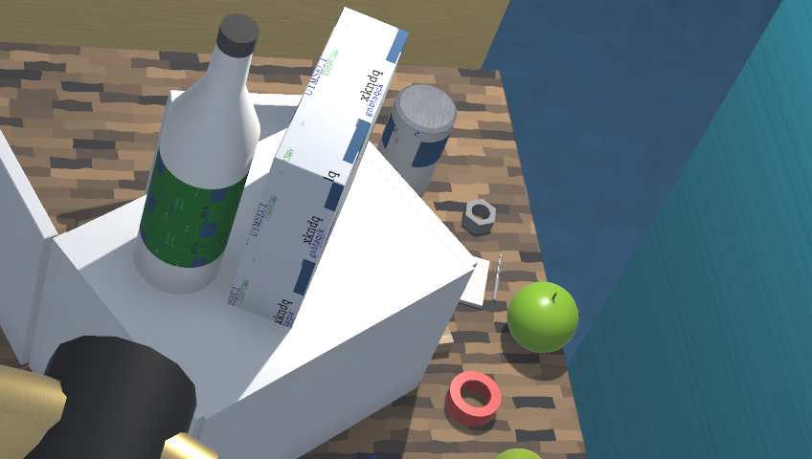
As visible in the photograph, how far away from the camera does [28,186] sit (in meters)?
1.697

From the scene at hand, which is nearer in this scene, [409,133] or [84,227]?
[84,227]

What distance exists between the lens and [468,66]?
2.309 m

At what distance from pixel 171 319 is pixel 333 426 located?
10.10 inches

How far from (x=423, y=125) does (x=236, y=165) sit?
0.460m

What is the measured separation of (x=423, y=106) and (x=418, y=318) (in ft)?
0.984

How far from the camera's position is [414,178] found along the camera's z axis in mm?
2032

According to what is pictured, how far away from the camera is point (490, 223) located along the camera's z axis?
6.748 ft

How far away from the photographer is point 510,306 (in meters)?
1.967

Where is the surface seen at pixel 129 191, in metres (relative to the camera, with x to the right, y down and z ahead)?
(-0.282, -0.039, 1.982)

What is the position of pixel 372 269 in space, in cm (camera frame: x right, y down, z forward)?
(-3.0, 3.6, 173.8)

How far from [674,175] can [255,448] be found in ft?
5.612

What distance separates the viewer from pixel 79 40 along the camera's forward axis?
2.172 metres

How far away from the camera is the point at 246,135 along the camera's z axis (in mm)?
1529

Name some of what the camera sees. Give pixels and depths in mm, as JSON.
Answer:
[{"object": "can", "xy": [417, 133], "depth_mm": 1974}, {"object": "bottle", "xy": [201, 168], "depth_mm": 1533}]

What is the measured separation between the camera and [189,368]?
1.627 metres

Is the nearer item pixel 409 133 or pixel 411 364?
pixel 411 364

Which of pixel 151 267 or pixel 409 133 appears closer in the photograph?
pixel 151 267
